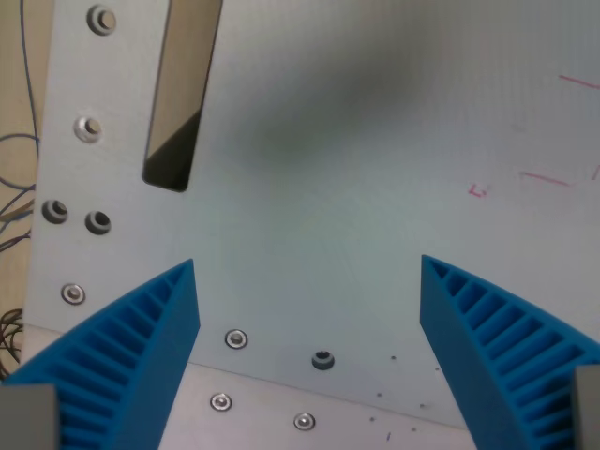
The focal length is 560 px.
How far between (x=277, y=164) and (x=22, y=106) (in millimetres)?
1119

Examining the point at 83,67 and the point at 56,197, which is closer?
the point at 83,67

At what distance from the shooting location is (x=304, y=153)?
390 millimetres

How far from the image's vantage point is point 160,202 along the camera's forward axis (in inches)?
15.91

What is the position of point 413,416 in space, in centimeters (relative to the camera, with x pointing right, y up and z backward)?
(9.1, -15.3, -46.8)

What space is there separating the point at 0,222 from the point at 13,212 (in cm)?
3.6

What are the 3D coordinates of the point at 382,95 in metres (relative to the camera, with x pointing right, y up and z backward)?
(0.052, 0.090, -0.375)

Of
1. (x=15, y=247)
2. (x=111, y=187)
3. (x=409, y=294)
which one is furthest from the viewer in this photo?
(x=15, y=247)

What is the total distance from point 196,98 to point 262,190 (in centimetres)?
7.6

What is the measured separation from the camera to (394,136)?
0.385 m

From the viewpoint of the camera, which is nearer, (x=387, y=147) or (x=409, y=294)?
(x=387, y=147)

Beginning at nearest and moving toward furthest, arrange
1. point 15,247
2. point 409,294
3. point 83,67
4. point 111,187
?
point 83,67 → point 111,187 → point 409,294 → point 15,247

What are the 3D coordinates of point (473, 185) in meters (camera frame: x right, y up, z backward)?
(0.119, 0.032, -0.398)

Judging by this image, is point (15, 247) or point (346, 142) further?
point (15, 247)

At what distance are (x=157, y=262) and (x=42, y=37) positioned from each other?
103.5 cm

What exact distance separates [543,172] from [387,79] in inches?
5.00

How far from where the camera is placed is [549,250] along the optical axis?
0.416 m

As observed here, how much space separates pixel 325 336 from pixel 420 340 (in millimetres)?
74

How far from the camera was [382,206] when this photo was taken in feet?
1.324

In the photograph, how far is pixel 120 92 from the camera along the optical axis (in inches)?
14.83

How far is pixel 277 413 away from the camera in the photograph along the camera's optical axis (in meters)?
0.469

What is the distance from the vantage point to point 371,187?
0.398 metres

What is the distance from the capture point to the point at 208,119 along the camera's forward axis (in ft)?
1.253
